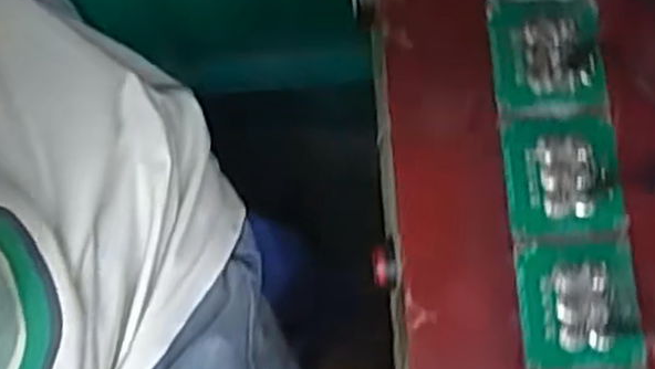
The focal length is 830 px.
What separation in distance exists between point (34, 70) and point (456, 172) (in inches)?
9.07

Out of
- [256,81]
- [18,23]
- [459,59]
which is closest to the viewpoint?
[18,23]

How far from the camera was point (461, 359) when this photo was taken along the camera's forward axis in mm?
431

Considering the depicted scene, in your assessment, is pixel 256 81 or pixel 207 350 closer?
pixel 207 350

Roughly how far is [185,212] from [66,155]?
88 mm

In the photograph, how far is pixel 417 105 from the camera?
46.5 cm

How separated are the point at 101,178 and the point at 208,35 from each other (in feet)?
1.28

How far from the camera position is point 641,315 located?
0.43 meters

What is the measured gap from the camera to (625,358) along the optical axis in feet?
1.40

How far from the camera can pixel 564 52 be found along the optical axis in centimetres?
46.2

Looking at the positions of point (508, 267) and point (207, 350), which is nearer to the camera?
point (508, 267)

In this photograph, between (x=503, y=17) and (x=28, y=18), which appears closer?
(x=28, y=18)

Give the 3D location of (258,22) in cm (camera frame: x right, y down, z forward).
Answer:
(-6.8, -15.8, 80.9)

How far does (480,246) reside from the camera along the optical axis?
1.461ft

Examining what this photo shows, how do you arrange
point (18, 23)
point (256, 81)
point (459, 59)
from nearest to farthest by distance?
1. point (18, 23)
2. point (459, 59)
3. point (256, 81)

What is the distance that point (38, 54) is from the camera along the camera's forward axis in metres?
0.43

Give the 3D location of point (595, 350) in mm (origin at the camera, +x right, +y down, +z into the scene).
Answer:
(140, 87, 429)

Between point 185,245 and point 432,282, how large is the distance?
0.16m

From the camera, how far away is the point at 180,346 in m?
0.49

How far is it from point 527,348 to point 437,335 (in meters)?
0.05

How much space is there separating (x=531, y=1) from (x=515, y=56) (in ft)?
0.12

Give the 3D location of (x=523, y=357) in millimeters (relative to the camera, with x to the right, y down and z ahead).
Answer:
(103, 90, 430)

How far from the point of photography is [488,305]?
0.44 metres
